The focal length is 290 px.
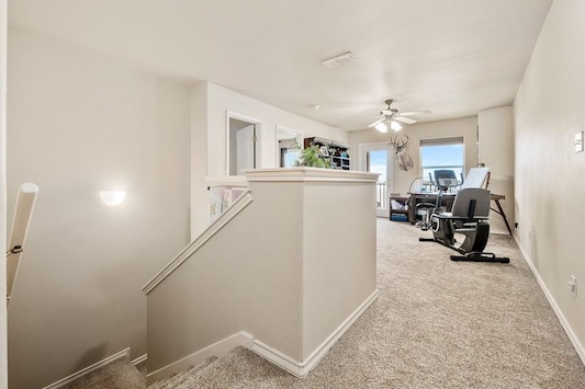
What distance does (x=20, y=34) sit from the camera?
249cm

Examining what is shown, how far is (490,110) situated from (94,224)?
6.99 m

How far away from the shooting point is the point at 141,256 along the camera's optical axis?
11.7ft

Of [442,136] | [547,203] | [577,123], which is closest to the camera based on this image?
[577,123]

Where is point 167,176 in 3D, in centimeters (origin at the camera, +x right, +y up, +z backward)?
(-175, 25, -382)

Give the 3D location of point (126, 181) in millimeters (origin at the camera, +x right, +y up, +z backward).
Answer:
(-2070, 165, -3383)

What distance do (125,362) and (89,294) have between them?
101cm

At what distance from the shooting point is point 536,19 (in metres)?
2.67

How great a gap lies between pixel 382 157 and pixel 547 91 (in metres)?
5.38

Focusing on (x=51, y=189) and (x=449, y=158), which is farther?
(x=449, y=158)

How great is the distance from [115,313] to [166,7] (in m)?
3.41

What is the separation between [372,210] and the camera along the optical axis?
248 centimetres

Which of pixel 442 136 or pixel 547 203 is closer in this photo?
pixel 547 203

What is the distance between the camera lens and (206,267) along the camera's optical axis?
2014 millimetres

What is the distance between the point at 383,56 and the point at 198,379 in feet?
11.4

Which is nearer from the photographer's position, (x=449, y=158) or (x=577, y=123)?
(x=577, y=123)

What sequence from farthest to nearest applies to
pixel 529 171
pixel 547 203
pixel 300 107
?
pixel 300 107 → pixel 529 171 → pixel 547 203

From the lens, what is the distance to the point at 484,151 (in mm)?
5949

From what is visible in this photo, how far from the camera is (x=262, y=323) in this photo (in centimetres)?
168

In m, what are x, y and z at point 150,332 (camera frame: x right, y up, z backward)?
(-1.40, -1.35, -2.72)

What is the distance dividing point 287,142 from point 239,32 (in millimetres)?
4317

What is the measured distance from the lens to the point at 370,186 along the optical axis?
2.39 meters

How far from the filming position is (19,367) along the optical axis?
2.62 metres
